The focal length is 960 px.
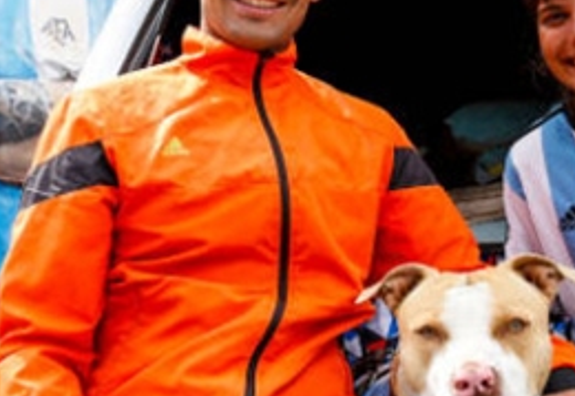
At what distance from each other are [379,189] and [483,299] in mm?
337

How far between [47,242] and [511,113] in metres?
2.72

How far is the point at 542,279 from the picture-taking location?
6.50 ft

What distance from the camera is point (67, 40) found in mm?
20604

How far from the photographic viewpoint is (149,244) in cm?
177

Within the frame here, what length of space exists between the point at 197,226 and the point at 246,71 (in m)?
0.37

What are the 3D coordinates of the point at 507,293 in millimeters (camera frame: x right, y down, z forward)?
(420, 182, 1828)

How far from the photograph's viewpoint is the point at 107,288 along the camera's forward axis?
1801mm

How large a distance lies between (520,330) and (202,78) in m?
0.79

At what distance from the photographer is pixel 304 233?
180 centimetres

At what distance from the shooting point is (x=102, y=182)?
1766 millimetres

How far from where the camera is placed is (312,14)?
3.78 m

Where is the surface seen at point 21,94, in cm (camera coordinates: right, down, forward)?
(-534, -208, 1922)

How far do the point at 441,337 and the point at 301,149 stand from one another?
0.44m

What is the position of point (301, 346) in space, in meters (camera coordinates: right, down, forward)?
(0.03, 0.27, 1.76)

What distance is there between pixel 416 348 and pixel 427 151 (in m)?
2.49

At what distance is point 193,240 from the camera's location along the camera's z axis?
69.0 inches

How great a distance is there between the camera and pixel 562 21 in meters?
2.15
